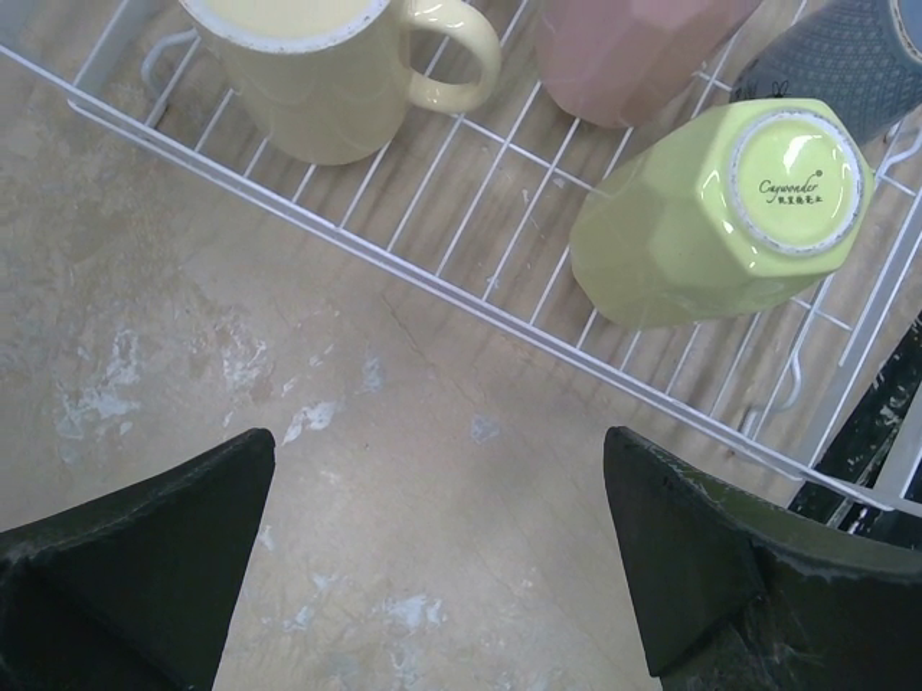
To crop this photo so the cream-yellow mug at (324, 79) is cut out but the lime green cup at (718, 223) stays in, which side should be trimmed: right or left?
left

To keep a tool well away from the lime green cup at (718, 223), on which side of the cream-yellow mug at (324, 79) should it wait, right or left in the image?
left

